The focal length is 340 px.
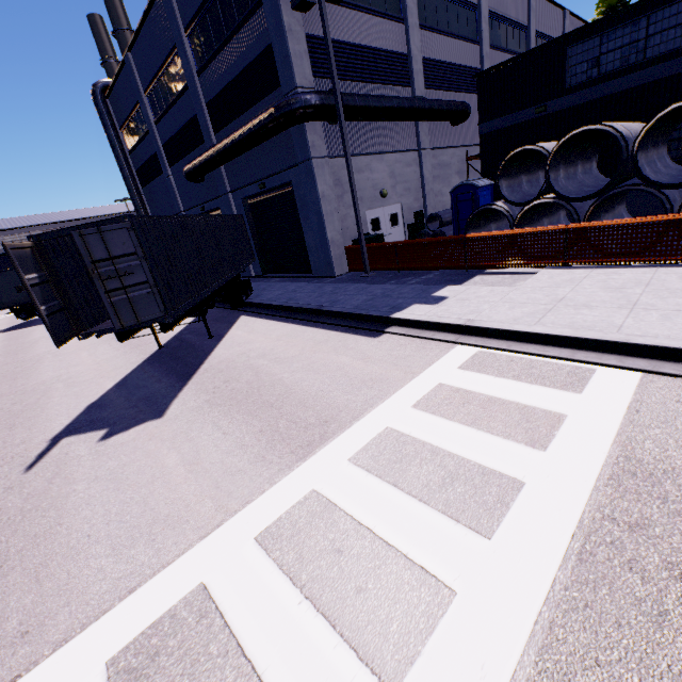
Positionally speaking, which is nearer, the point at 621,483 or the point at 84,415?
the point at 621,483

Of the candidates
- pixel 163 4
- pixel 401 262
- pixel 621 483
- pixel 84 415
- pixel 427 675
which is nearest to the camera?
pixel 427 675

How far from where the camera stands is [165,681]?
257 centimetres

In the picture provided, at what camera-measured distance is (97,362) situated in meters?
11.0

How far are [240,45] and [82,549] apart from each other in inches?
750

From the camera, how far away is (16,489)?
530 centimetres

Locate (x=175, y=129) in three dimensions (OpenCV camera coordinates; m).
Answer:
(-10.74, -13.71, 22.11)

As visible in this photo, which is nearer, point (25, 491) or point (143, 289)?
point (25, 491)

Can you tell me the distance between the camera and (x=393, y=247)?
45.8 feet

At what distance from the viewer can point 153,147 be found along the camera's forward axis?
1005 inches

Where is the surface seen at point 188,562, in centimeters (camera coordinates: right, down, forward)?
(-157, 227, 350)

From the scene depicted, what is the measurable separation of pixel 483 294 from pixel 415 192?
12.9 m

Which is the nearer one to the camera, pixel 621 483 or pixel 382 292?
pixel 621 483

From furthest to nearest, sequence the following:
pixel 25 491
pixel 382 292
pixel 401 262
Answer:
pixel 401 262, pixel 382 292, pixel 25 491

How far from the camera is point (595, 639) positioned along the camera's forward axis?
7.57 feet

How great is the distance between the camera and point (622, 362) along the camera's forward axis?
202 inches

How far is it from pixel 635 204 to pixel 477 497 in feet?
58.2

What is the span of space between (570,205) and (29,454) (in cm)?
1502

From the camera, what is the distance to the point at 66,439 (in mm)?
6523

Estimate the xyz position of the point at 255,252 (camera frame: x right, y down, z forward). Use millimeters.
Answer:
(-5236, -5431, 20812)

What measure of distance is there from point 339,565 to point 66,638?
2.48 meters

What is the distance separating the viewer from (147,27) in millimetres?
19812

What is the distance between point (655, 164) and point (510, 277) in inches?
228
